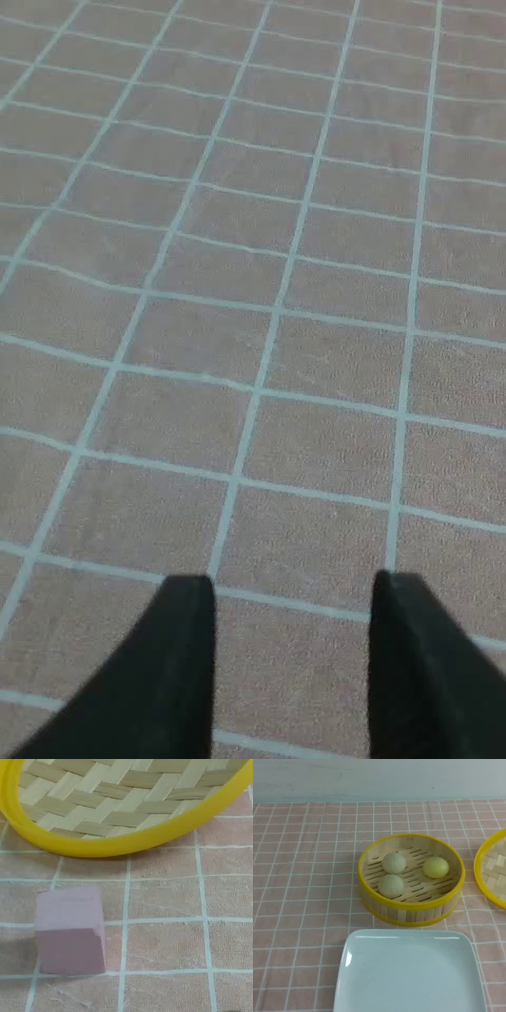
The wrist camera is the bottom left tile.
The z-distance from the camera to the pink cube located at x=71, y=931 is 26.5 cm.
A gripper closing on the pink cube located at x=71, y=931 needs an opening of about 3.5 cm.
